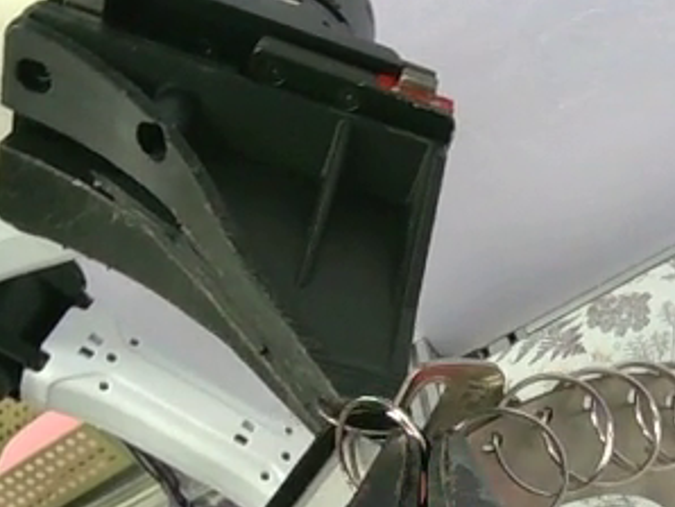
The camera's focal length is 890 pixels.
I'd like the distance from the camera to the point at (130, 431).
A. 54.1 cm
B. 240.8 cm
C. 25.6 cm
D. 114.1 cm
A. 54.1 cm

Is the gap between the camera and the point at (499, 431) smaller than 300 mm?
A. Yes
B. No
A. Yes

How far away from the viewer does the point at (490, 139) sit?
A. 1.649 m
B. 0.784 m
B. 0.784 m

